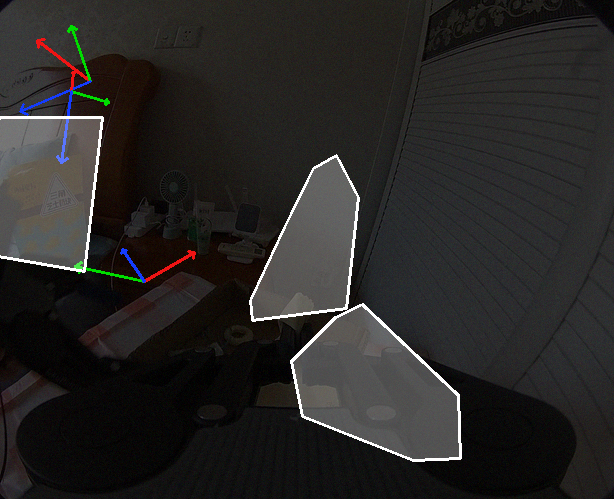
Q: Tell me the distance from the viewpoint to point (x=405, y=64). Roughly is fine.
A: Looks like 73 centimeters.
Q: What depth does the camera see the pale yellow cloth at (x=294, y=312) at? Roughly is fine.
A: About 13 centimeters from the camera.
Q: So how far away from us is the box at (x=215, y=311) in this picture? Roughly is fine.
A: It's roughly 47 centimeters from the lens.
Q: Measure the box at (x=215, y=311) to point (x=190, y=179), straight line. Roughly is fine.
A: Looks like 67 centimeters.
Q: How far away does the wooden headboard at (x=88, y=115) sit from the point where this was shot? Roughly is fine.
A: It's about 69 centimeters away.
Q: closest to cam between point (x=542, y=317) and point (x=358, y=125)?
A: point (x=542, y=317)
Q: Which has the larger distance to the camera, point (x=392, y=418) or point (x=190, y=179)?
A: The more distant is point (x=190, y=179).
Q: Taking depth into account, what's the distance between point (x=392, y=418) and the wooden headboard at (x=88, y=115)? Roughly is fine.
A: Estimated: 111 centimeters.
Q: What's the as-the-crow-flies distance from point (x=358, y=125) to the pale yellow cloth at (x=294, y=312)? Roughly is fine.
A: Roughly 90 centimeters in a straight line.
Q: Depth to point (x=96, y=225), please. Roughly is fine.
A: The camera is 79 centimeters from point (x=96, y=225).
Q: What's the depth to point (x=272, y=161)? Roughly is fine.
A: 93 centimeters from the camera.
